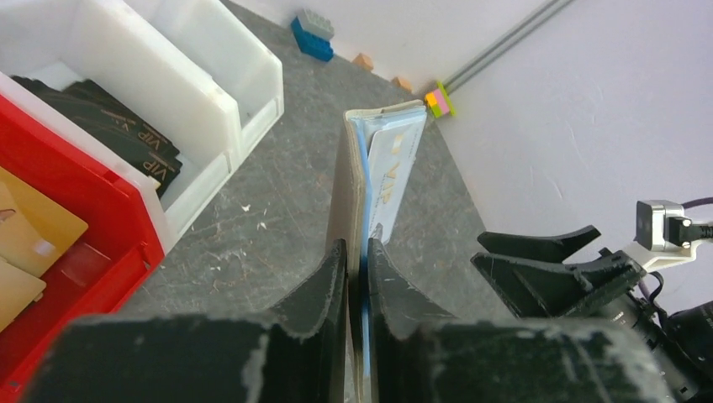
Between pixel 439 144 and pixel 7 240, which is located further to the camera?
pixel 439 144

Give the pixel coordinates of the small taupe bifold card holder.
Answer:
(344, 189)

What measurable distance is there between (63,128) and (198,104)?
0.112m

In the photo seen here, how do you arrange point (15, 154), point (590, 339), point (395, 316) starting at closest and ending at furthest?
point (590, 339) < point (395, 316) < point (15, 154)

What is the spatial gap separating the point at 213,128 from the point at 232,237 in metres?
0.104

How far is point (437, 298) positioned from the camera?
0.549 m

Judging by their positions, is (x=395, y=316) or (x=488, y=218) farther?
(x=488, y=218)

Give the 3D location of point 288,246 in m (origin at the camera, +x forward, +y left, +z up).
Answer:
(0.395, 0.080, -0.048)

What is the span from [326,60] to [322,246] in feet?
1.247

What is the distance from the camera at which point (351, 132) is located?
140 millimetres

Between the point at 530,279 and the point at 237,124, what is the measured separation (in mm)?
295

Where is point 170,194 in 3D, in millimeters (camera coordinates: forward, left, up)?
(322, 171, 7)

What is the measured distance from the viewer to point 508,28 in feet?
2.712

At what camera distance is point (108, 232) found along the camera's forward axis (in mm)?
245

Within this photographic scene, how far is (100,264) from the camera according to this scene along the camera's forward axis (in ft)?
0.853

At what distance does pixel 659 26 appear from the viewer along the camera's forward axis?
2.200ft

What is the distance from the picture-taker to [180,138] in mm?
337

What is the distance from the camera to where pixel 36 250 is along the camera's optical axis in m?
0.223
